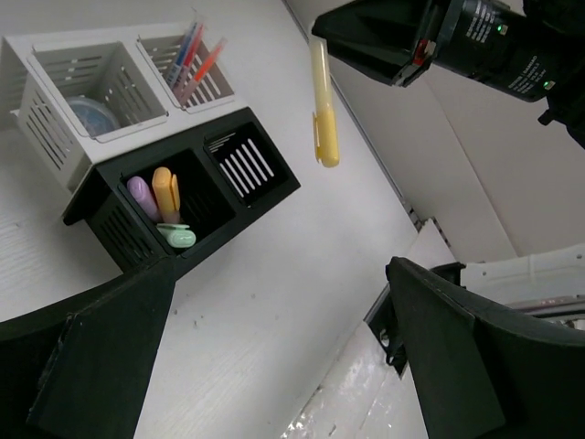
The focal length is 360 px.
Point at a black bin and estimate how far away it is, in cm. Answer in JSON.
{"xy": [199, 155], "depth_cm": 33.2}
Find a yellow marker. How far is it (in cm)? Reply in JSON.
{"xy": [324, 119], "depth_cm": 27.9}
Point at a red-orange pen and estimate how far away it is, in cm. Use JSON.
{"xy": [210, 61], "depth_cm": 37.8}
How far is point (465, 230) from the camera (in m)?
0.869
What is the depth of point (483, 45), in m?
0.280
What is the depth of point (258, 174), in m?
0.424
